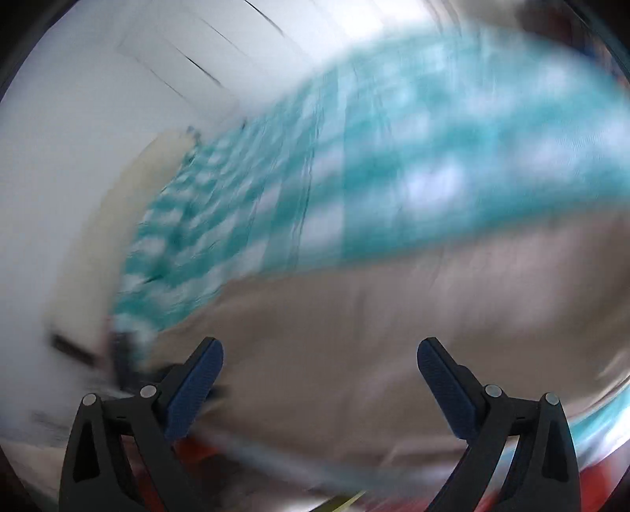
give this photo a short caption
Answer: gripper facing a blurry bed
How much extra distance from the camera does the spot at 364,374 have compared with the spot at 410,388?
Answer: around 3.3 cm
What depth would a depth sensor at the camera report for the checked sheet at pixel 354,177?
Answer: around 37.9 cm
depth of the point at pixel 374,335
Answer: around 22.4 cm
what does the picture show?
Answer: a blurry view of a bed with teal-and-white checked fabric and a brownish cloth along its side, with two dark gripper fingers at the bottom.
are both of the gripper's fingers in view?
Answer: yes, both are
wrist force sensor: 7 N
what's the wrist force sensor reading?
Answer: 7 N
